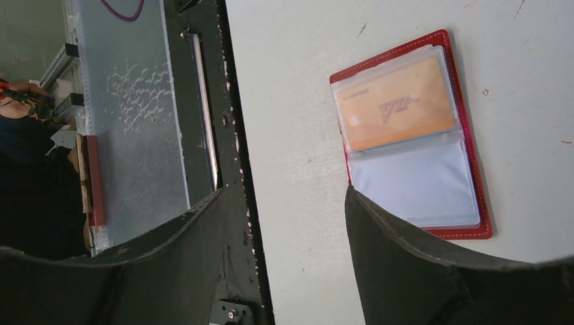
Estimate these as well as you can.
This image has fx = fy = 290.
Width of the gold card greater than 10 centimetres? Format: JSON -> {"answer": false}
Give an estimate of the overall length of the gold card. [centimetres] Format: JSON -> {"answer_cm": 8.7}
How far does the camera sit from the wallet? [centimetres] Format: JSON -> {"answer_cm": 23.5}
